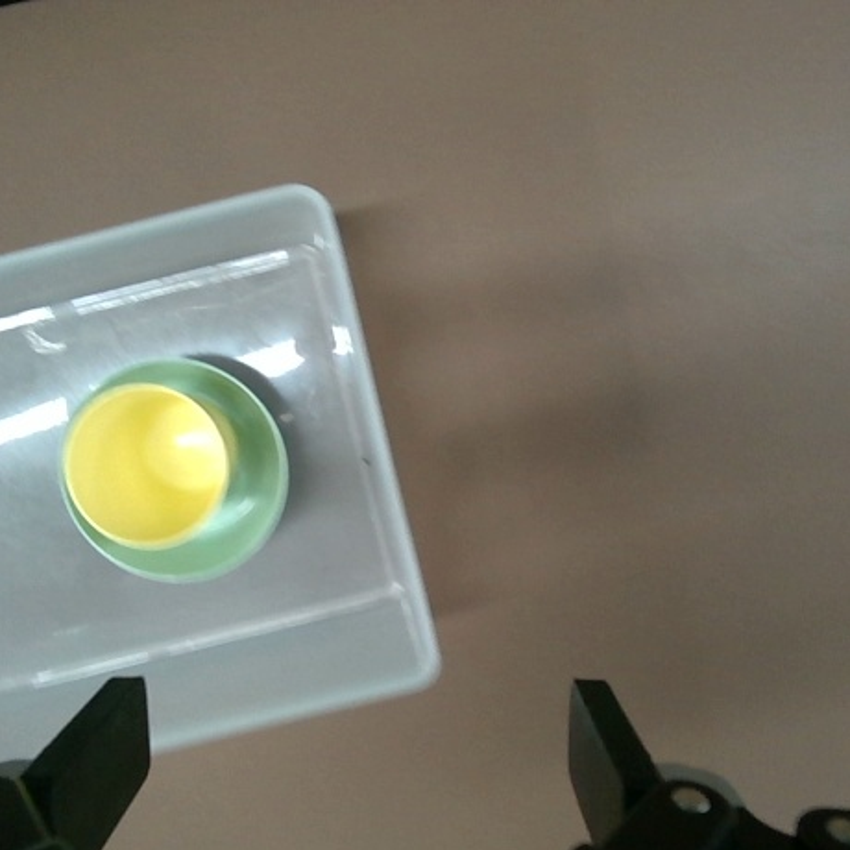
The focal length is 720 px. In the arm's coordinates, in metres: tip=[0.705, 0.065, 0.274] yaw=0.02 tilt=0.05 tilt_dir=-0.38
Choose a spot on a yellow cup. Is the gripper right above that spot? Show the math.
Yellow cup: at (146, 461)
Where the gripper would land: (366, 506)
Error right in the picture: about -0.112 m
Error up in the picture: about 0.037 m
Picture right, in the arm's axes = (cos(yaw), sin(yaw)) = (cos(0.02), sin(0.02)) = (1.000, 0.020)
Picture up, in the arm's axes = (-sin(yaw), cos(yaw)) = (-0.020, 1.000)
Move = error right * picture right + error up * picture up = -0.112 * (1.000, 0.020) + 0.037 * (-0.020, 1.000) = (-0.113, 0.035) m
New position = tip + move = (0.705, 0.065) + (-0.113, 0.035) = (0.592, 0.100) m
Length of the move = sqrt((-0.113)^2 + 0.035^2) = 0.118 m
Lined up (within 0.02 m)? 0.118 >= 0.02, so no
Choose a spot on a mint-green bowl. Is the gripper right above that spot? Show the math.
Mint-green bowl: at (248, 512)
Where the gripper would land: (366, 506)
Error right in the picture: about -0.064 m
Error up in the picture: about 0.006 m
Picture right, in the arm's axes = (cos(yaw), sin(yaw)) = (cos(0.02), sin(0.02)) = (1.000, 0.020)
Picture up, in the arm's axes = (-sin(yaw), cos(yaw)) = (-0.020, 1.000)
Move = error right * picture right + error up * picture up = -0.064 * (1.000, 0.020) + 0.006 * (-0.020, 1.000) = (-0.064, 0.005) m
New position = tip + move = (0.705, 0.065) + (-0.064, 0.005) = (0.641, 0.070) m
Length of the move = sqrt((-0.064)^2 + 0.005^2) = 0.064 m
Lined up (within 0.02 m)? 0.064 >= 0.02, so no
